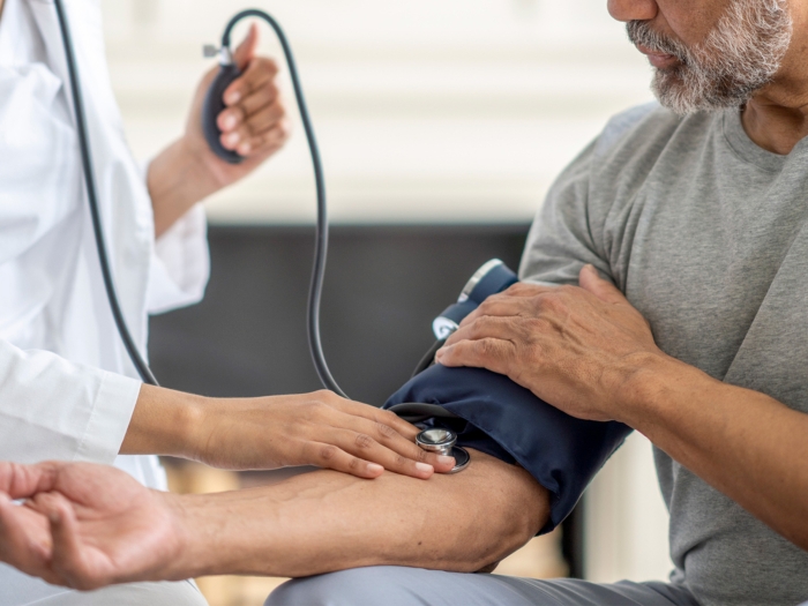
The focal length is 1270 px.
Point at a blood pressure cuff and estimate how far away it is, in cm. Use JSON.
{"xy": [518, 429], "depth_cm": 84.8}
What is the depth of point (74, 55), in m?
0.979
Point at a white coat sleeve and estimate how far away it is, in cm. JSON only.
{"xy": [180, 263], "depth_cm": 116.2}
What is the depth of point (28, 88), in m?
0.953
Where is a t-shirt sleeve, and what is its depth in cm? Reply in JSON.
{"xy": [566, 229], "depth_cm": 97.5}
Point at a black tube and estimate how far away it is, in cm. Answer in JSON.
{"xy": [322, 202], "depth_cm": 100.0}
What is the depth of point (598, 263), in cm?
95.5
